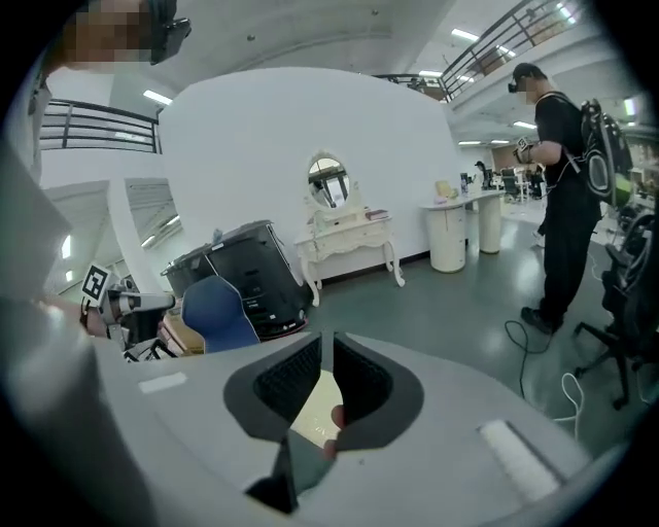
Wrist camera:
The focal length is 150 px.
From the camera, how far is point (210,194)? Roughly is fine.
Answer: approx. 1.7 m
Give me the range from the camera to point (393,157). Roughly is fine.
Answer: approx. 1.5 m
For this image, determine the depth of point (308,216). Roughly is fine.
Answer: approx. 1.8 m
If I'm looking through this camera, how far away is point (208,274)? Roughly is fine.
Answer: approx. 1.5 m
